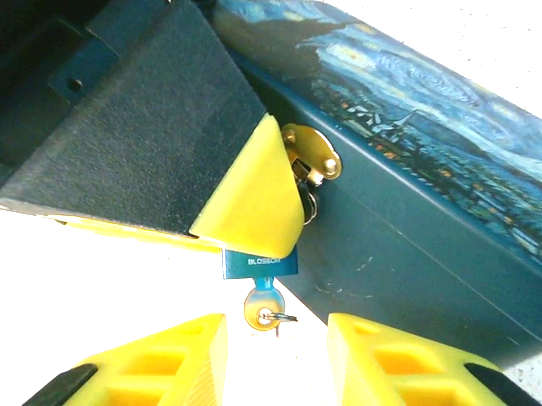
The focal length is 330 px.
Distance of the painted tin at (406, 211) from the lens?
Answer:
91 mm
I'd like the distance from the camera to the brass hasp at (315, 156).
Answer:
100 mm
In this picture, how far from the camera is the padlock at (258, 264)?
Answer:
103 mm
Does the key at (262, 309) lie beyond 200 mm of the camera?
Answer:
nope
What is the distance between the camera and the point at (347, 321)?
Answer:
82 mm
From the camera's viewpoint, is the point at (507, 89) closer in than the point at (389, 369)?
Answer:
nope
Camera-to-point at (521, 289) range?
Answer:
79 mm
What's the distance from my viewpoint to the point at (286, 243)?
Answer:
100 mm
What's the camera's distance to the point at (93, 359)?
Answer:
67 mm
